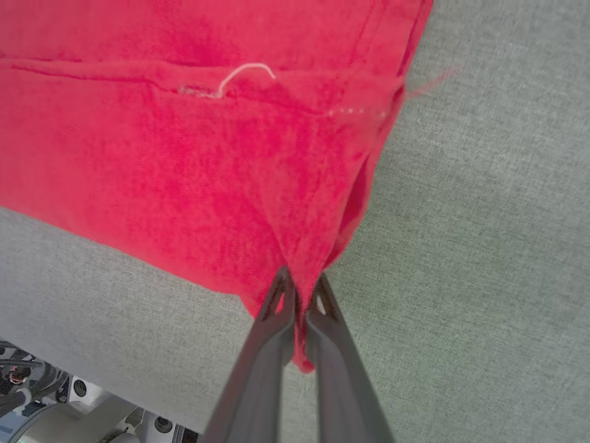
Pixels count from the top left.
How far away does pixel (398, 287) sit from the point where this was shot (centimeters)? 13.5
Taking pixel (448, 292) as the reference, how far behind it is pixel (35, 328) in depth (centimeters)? 5.6
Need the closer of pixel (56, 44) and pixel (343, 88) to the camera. pixel (343, 88)
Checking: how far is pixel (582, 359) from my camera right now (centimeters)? 12.6
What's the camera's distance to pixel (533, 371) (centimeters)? 13.1
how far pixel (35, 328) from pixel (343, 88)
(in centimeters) 22.9
